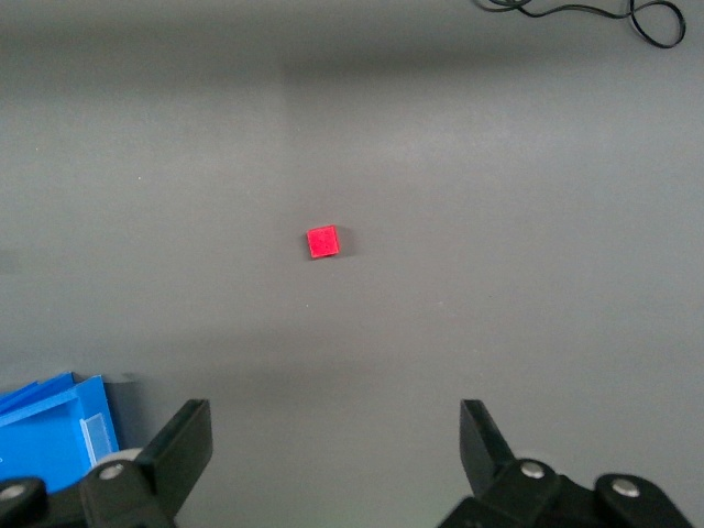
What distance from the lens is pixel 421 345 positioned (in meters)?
0.619

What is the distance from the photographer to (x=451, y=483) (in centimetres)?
65.2

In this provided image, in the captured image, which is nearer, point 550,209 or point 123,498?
point 123,498

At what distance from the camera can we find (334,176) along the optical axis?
0.586m

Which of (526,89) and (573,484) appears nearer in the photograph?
(573,484)

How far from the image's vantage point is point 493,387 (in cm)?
62.6

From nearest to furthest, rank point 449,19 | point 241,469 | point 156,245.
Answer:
point 449,19
point 156,245
point 241,469

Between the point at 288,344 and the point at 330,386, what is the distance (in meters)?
0.088

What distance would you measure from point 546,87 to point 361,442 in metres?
0.569

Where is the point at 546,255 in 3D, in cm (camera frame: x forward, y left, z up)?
(59.5, -26.8, 1.4)

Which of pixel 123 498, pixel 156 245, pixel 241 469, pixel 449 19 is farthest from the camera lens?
pixel 241 469

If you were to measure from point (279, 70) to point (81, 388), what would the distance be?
0.507 meters

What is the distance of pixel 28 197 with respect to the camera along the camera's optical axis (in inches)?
23.72

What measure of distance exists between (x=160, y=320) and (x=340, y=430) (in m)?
0.315

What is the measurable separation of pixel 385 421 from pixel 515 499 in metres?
0.575

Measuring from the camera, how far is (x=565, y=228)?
0.588m

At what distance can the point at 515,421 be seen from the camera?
2.077 feet

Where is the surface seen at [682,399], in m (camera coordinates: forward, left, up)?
(0.622, -0.483, -0.198)

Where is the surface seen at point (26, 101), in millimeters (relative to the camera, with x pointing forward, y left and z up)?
(582, 453, 226)

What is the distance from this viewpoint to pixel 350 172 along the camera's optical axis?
1.917 feet

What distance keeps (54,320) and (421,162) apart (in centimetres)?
58.6

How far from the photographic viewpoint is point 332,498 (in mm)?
662

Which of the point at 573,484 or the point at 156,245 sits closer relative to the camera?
the point at 573,484
